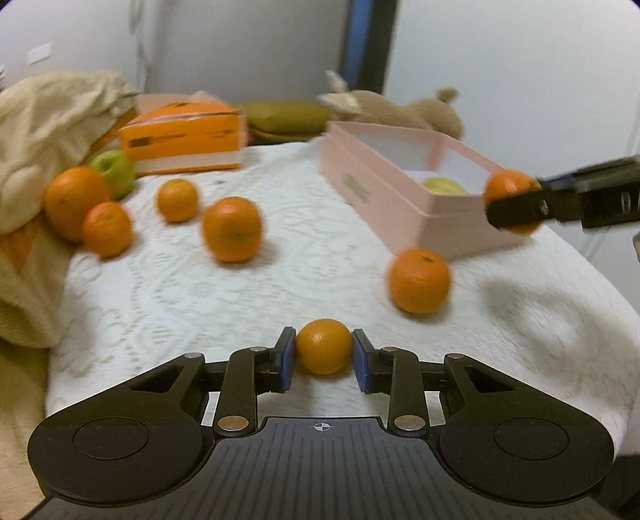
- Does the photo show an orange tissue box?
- Yes
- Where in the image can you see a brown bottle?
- Not in the image
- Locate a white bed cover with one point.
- (280, 288)
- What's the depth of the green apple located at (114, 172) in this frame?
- About 24.7 centimeters
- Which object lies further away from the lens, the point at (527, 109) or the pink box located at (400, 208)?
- The point at (527, 109)
